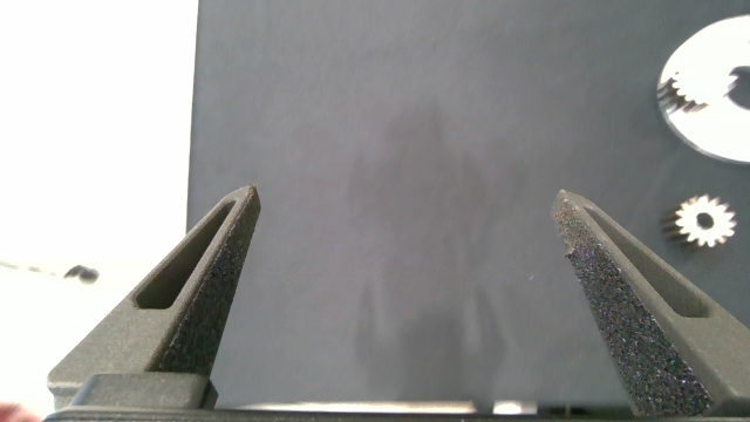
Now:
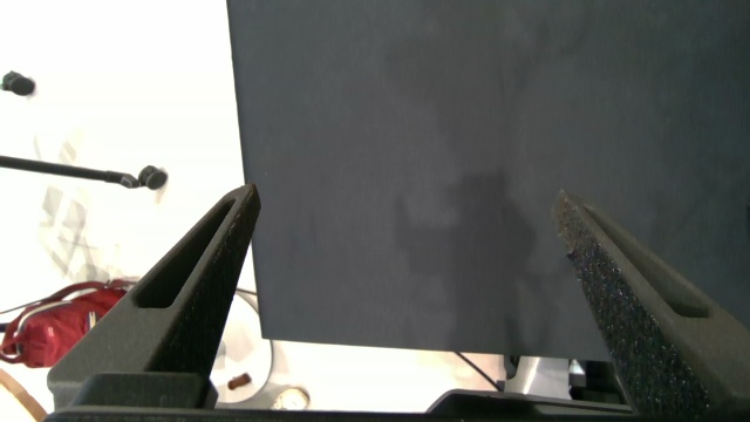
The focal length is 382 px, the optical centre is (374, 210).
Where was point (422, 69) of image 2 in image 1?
[366, 115]
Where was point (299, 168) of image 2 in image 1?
hidden
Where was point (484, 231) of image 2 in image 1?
[429, 263]
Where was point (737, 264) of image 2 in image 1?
hidden
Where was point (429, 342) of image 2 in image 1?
[374, 395]
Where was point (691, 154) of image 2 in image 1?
[607, 183]
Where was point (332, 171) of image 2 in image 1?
[277, 208]
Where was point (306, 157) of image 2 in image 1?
hidden
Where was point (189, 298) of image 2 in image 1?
on the gripper
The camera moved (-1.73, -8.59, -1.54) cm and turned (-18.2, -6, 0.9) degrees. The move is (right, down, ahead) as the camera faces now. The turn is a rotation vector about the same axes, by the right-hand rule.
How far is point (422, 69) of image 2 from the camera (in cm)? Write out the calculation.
Match in image 1: (366, 115)
Lens distortion: small
With the camera's turn undone = (366, 115) rotated by (18.2, 6, -0.9) degrees = (405, -31)
Disparity in y = -31 - 69 = -100 px
Pixels from centre = -31 - 210 = -241 px
Depth = (focal length · move down - pixels from centre · move ahead) / disparity = (382 · (-8.59) - (-241) · (-1.54)) / (-100) = (-3281.38 - 371.14) / (-100) = -3652.52 / (-100) = 36.5 cm
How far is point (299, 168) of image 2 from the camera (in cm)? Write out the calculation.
Match in image 1: hidden, so can't triangulate
Depth by eye ≈ 41.2 cm
